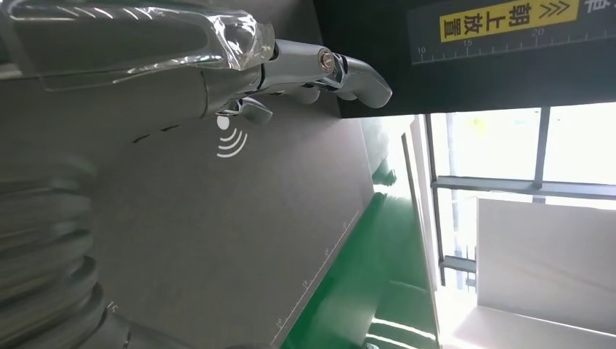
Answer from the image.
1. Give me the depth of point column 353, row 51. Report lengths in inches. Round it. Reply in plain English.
Looking through the camera, point column 353, row 51 is about 13 in away.
